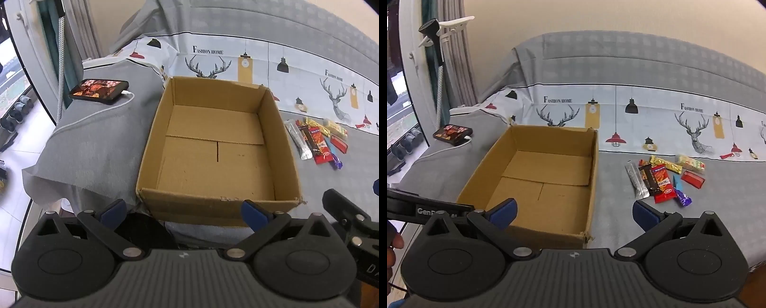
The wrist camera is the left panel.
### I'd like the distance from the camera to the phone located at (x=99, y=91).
about 35.1 centimeters

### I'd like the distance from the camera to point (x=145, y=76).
about 44.3 centimeters

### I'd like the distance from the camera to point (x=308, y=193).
about 37.6 centimeters

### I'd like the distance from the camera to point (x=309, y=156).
about 43.2 centimeters

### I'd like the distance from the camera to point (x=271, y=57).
about 56.4 centimeters

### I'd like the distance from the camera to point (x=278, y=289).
about 3.7 centimeters

